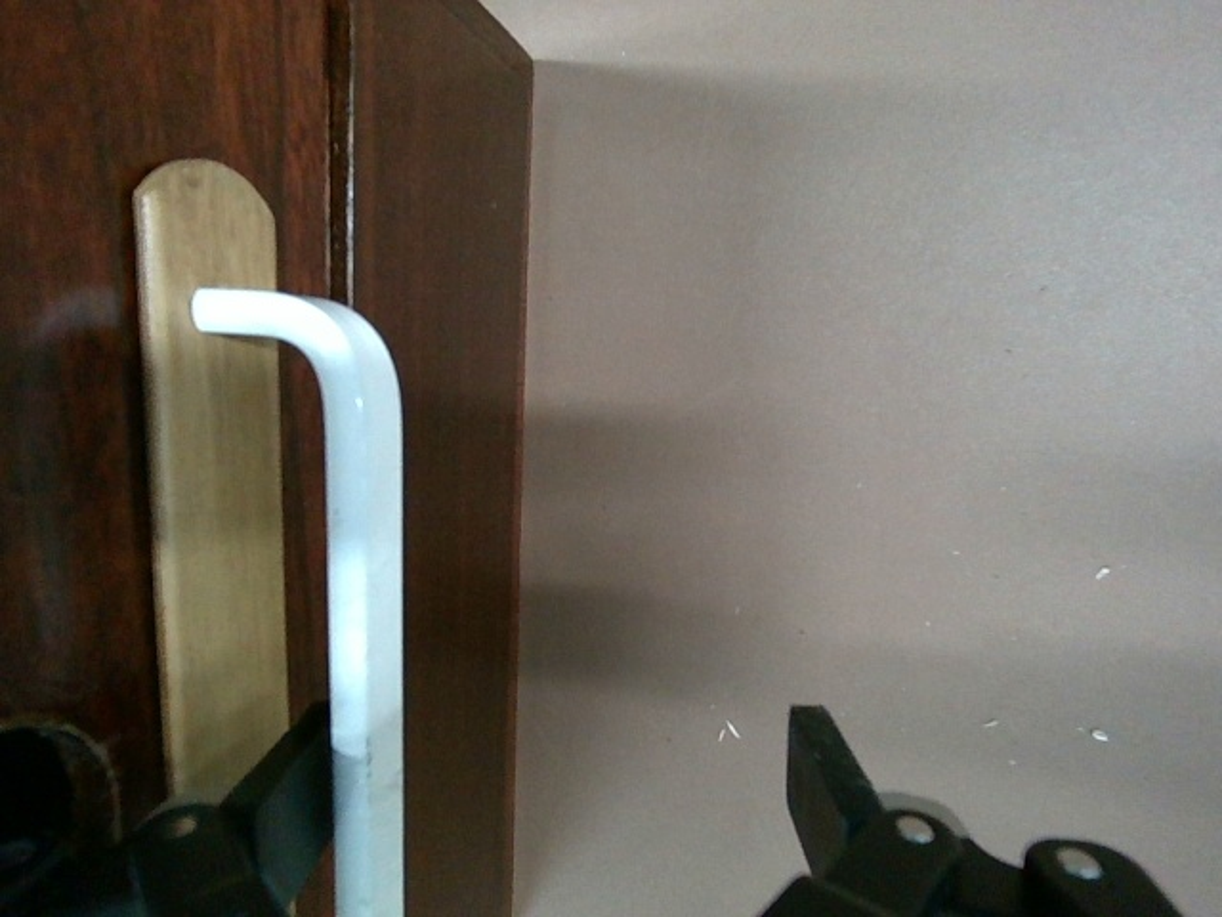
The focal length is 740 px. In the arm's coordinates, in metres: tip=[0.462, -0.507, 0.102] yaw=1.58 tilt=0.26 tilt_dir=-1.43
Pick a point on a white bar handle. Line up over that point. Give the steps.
White bar handle: at (363, 574)
Going straight down, the gripper lands at: (667, 597)
Error right in the picture: about -0.020 m
Error up in the picture: about 0.050 m
Picture right, in the arm's axes = (cos(yaw), sin(yaw)) = (cos(1.58), sin(1.58)) = (-0.009, 1.000)
Picture up, in the arm's axes = (-sin(yaw), cos(yaw)) = (-1.000, -0.009)
Move = error right * picture right + error up * picture up = -0.020 * (-0.009, 1.000) + 0.050 * (-1.000, -0.009) = (-0.050, -0.020) m
Goal = tip + move = (0.462, -0.507) + (-0.050, -0.020) = (0.412, -0.527) m
Length of the move = sqrt((-0.050)^2 + (-0.020)^2) = 0.054 m
Already lined up (within 0.02 m)? 0.054 >= 0.02, so no
